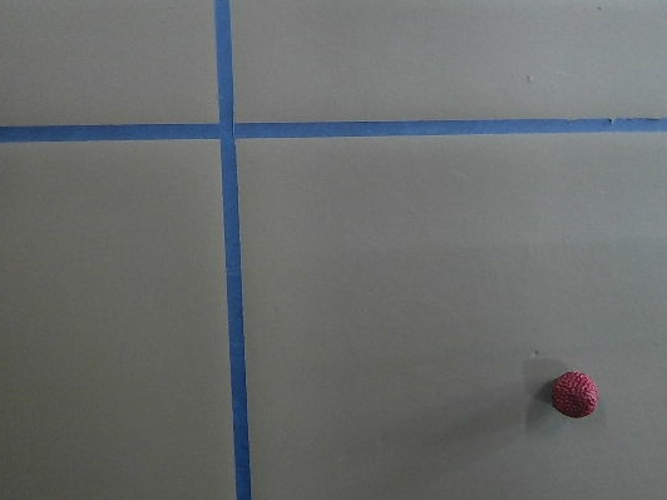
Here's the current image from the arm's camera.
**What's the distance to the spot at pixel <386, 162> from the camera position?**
The depth is 38.6 cm.

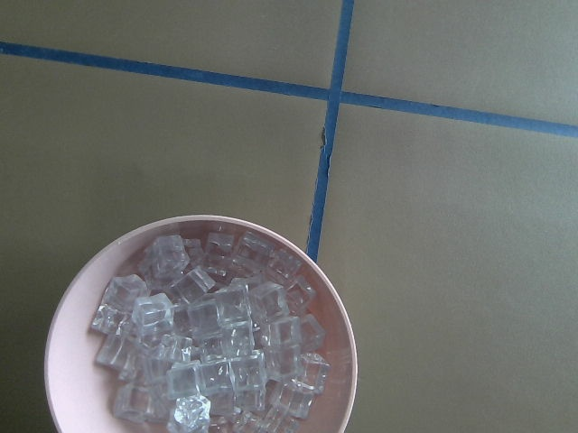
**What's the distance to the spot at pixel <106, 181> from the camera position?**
The depth is 36.5 cm.

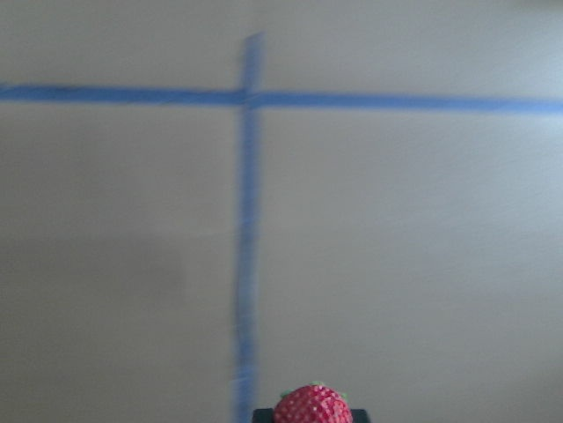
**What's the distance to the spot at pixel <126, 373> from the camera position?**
The depth is 22.8 cm.

